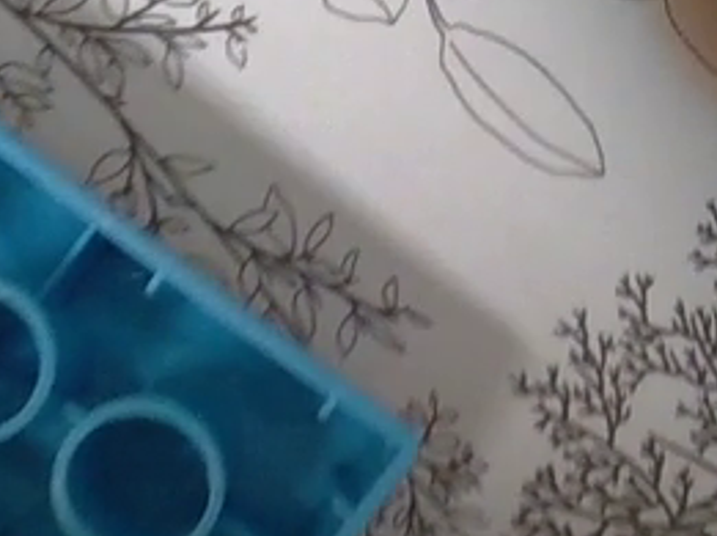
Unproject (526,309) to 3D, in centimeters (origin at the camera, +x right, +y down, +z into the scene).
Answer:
(1.7, 0.4, 10.6)

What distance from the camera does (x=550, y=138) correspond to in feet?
0.35

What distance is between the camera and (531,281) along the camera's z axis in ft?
0.35

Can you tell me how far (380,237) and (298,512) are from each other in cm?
2.8

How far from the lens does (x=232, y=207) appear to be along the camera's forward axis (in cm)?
10.5

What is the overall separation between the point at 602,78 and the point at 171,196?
1.73 inches

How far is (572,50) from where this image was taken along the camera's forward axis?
0.352 ft

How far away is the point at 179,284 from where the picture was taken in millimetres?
81

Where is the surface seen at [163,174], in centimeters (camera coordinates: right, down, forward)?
(-1.9, -0.9, 10.5)

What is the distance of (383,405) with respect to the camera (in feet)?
0.34

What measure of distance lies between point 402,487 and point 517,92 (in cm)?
4.1

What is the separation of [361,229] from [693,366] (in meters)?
0.04

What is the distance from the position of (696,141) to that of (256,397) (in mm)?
50

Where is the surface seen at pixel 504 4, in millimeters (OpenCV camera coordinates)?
(14, -26, 107)

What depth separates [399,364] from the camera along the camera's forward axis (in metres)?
0.10

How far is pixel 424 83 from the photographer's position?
0.349 feet

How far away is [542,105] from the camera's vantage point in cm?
10.7
